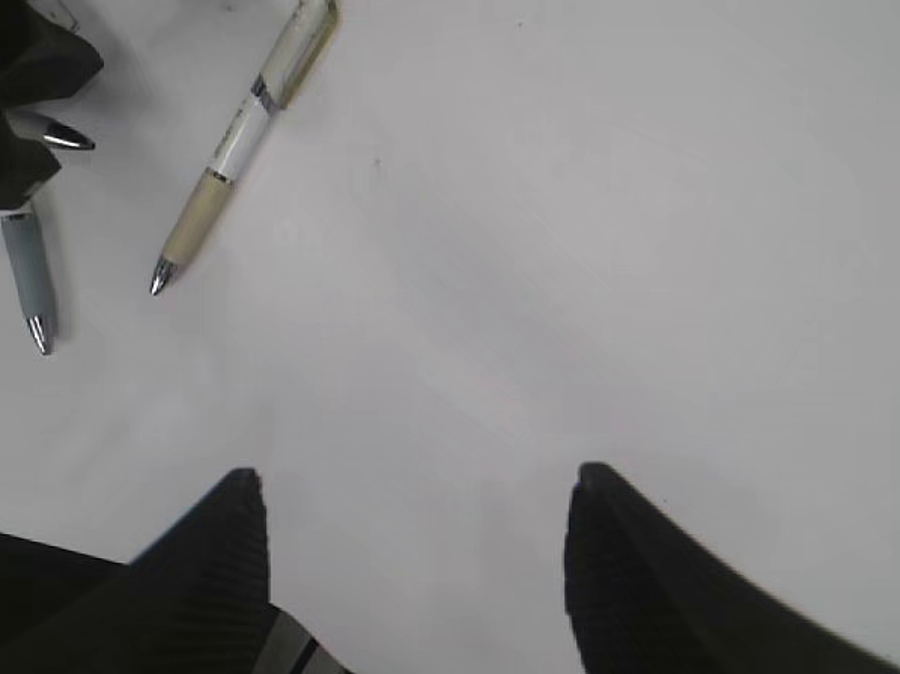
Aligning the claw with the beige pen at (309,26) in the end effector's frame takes four centimetres to the left and six centimetres up.
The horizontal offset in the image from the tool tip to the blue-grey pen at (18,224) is fifteen centimetres to the left.
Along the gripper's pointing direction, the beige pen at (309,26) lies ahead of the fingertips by twenty centimetres.
